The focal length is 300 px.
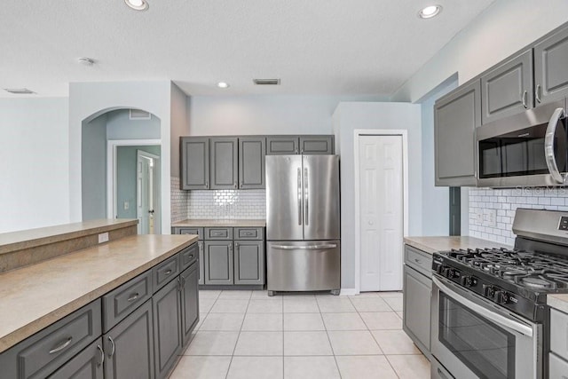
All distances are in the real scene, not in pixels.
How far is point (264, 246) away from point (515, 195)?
2.74 m

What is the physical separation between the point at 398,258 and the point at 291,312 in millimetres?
1590

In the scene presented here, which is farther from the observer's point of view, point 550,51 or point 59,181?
point 59,181

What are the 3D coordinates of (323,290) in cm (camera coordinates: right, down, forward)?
(51, 131, 383)

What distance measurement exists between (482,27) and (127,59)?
3.43 m

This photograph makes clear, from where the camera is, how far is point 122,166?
501cm

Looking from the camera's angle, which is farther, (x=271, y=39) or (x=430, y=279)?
(x=271, y=39)

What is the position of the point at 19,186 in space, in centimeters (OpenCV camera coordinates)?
(-408, -4, 458)

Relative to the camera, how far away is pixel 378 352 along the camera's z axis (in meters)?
2.43

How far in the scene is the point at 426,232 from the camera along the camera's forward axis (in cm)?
395

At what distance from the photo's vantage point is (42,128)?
4578 mm

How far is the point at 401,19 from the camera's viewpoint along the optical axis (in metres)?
2.50

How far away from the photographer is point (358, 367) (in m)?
2.22

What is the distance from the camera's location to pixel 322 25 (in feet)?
8.53

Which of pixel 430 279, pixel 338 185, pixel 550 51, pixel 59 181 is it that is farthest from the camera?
pixel 59 181

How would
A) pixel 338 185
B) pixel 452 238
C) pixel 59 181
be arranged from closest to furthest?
pixel 452 238 → pixel 338 185 → pixel 59 181

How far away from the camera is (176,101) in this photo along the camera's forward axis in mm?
4094

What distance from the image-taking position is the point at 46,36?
277 centimetres

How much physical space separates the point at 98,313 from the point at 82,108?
366cm

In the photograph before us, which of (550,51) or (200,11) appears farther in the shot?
(200,11)

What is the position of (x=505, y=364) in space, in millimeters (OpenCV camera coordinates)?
(997, 787, 1334)

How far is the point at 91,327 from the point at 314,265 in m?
2.81

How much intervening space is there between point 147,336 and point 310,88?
3.59 metres
